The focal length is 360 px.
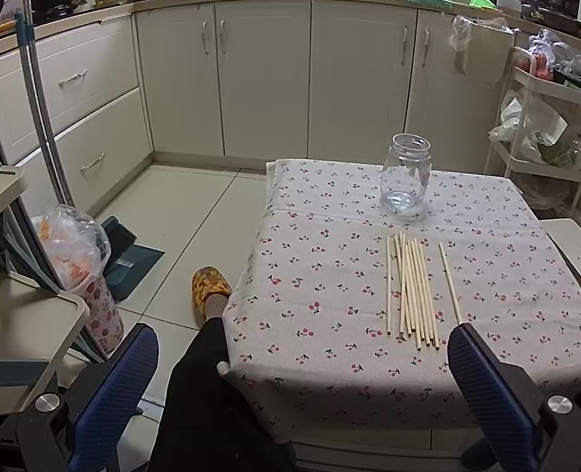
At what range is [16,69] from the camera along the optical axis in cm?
75.2

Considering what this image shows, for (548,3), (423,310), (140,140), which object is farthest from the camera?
(140,140)

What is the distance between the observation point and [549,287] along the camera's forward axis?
450 millimetres

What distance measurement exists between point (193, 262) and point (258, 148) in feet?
2.004

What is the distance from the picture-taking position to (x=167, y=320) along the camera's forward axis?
97.0cm

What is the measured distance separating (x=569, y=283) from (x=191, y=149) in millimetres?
1531

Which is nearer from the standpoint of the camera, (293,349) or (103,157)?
(293,349)

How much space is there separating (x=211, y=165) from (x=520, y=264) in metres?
1.393

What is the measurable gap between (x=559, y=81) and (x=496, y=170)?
45.7cm

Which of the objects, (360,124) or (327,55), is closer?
(327,55)

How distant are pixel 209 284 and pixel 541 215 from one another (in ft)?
3.924

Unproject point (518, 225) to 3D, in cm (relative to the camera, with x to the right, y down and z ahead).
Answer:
(42.7, -1.8, 58.1)

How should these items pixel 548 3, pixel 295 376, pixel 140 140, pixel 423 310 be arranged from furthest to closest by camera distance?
pixel 140 140 → pixel 548 3 → pixel 423 310 → pixel 295 376

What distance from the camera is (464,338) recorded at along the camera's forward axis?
101mm

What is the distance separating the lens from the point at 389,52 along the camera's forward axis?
1.133m

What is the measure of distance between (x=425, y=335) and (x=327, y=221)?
261mm

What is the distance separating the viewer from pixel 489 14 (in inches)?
36.41

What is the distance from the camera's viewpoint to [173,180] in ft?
5.113

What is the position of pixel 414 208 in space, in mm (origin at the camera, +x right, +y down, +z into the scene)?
(225, -50, 626)

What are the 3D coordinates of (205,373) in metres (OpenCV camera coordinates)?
(-0.100, 0.161, 0.394)

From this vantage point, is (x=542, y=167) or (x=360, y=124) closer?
(x=542, y=167)

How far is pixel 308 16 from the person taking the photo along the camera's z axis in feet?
3.671

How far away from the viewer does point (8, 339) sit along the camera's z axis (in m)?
0.287
